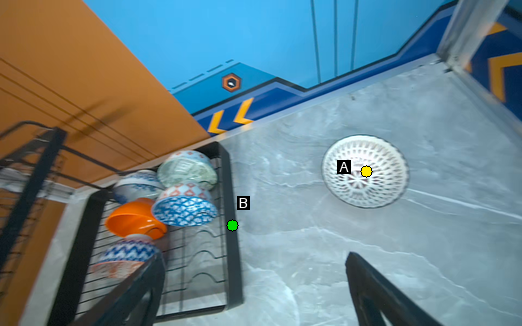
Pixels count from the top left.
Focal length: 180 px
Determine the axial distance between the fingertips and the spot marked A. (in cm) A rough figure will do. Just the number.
21

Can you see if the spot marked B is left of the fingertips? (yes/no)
Yes

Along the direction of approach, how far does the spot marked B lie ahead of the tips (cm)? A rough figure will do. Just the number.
18

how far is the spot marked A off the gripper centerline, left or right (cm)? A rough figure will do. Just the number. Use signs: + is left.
-20

